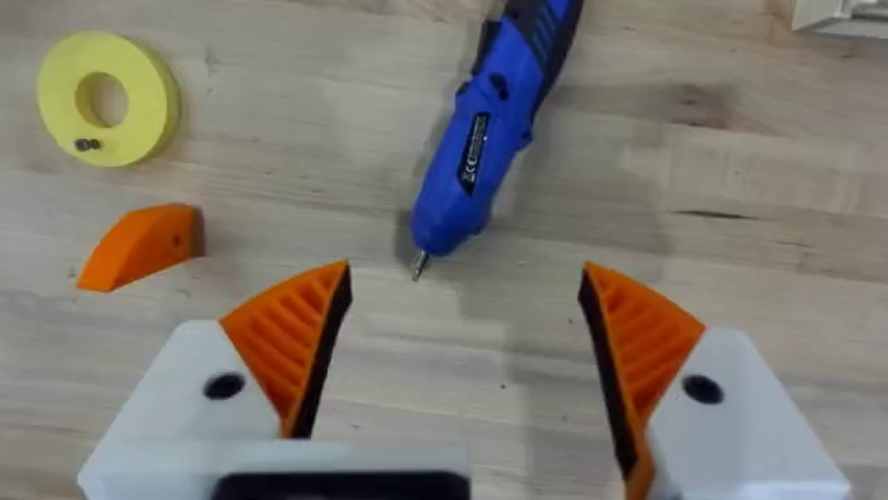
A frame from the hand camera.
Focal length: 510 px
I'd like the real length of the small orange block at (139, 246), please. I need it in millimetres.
89 mm.
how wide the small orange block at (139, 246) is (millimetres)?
41 mm.
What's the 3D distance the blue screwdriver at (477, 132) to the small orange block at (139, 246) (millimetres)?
219 mm.
